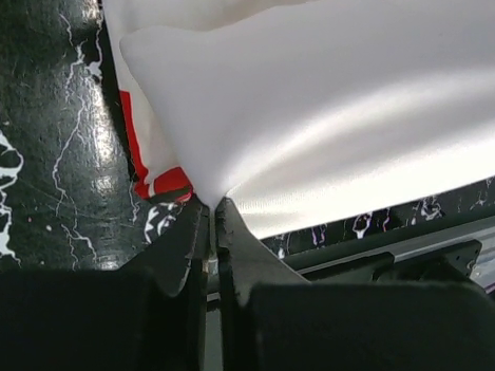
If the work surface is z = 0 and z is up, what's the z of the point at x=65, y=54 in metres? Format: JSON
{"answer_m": 0.000}
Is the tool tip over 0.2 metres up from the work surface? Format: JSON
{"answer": false}
